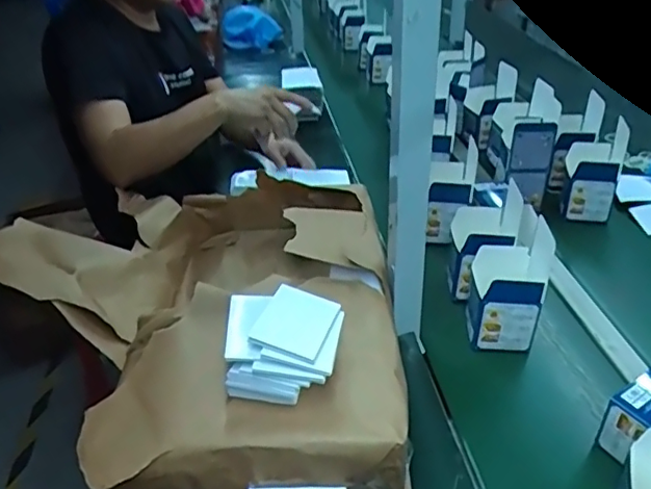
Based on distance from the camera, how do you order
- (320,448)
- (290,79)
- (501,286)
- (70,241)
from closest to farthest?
1. (320,448)
2. (501,286)
3. (70,241)
4. (290,79)

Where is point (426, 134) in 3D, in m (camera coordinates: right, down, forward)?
(0.115, -0.124, 0.658)

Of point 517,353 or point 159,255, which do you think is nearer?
point 517,353

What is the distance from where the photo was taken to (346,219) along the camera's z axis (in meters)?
0.84

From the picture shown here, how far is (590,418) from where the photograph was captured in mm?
718

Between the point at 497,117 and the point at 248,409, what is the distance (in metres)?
0.84

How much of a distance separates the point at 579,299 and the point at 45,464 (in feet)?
4.08

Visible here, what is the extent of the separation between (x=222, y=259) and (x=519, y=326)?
49.8 cm

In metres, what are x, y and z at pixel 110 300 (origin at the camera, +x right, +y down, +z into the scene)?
(-0.302, 0.078, 0.815)

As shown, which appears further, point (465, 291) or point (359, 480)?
point (465, 291)

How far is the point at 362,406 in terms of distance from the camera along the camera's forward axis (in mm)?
608

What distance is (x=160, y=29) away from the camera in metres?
1.11

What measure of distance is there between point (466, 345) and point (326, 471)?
32.1 cm

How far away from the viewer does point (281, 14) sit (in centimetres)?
235.9

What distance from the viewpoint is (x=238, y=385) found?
0.61 meters

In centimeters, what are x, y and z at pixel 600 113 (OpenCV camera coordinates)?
(50.6, -24.0, 106.8)

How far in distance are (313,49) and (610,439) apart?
177.9 cm

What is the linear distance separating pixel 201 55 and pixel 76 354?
984 mm

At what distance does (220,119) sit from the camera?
94.7cm

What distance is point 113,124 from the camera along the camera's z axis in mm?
1017

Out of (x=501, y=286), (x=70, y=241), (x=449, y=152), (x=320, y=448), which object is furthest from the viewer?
(x=449, y=152)

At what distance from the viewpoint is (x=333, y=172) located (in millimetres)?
1019
